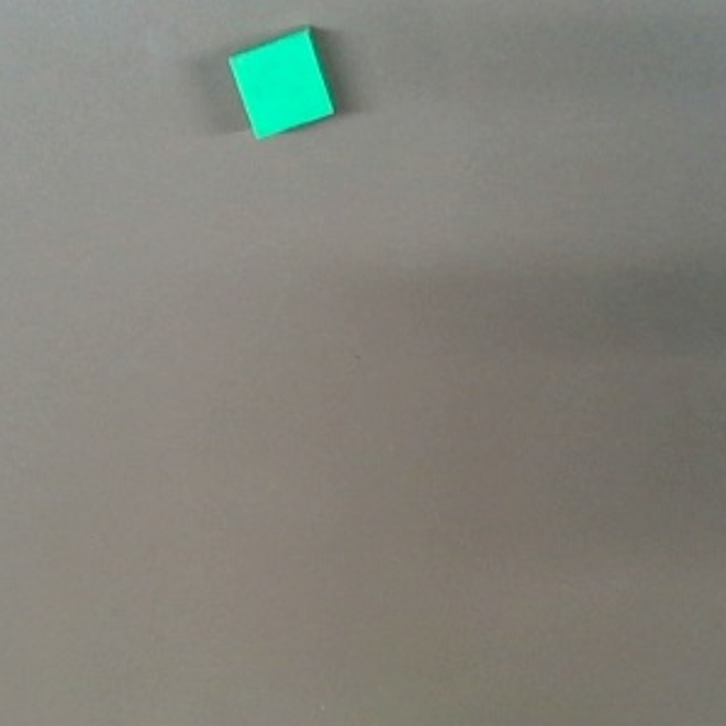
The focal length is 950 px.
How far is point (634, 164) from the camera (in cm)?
43.4
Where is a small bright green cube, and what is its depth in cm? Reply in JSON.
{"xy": [281, 79], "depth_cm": 39.0}
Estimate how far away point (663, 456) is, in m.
0.505
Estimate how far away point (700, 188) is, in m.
0.439
